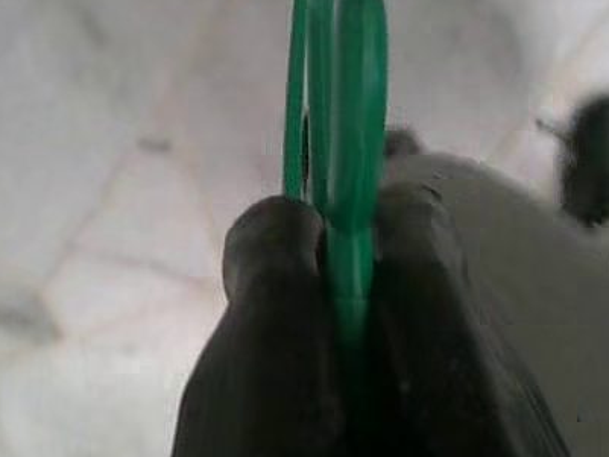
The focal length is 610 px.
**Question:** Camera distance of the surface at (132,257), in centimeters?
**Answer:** 62.3 centimeters.

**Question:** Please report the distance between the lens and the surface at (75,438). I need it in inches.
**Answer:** 26.2 inches.

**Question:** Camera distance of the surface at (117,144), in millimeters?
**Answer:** 600 millimeters.

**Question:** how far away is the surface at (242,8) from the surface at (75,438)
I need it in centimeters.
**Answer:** 48.7 centimeters.

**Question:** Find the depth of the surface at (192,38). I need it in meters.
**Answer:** 0.577 meters.

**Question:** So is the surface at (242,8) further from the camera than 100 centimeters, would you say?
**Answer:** No.

